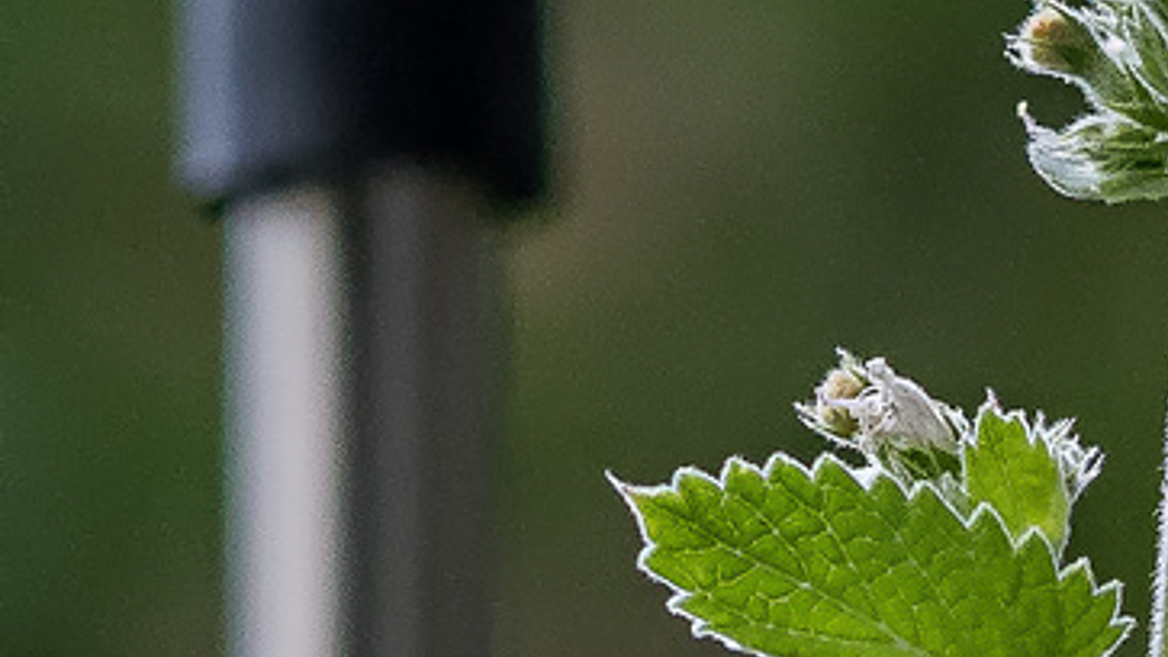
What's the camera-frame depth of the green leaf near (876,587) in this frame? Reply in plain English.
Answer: The green leaf near (876,587) sits about 19.7 centimeters away.
